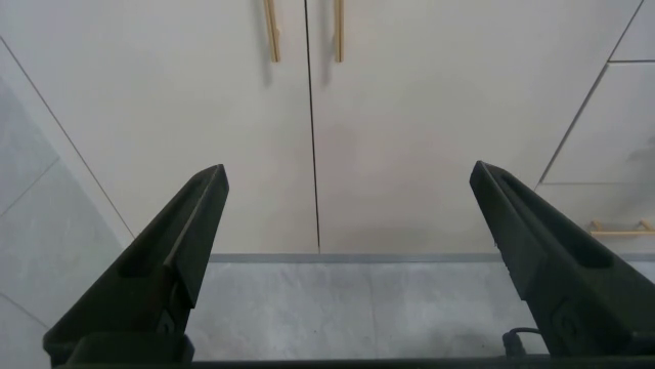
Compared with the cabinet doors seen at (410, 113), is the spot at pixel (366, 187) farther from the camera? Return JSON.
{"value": true}
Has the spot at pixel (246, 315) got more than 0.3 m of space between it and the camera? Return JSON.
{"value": true}
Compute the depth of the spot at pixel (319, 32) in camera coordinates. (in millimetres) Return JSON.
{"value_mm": 414}
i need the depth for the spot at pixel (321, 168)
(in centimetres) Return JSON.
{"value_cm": 56.5}
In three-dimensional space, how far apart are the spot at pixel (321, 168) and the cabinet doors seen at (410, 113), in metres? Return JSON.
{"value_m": 0.169}
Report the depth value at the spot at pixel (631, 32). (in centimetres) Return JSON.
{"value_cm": 41.8}
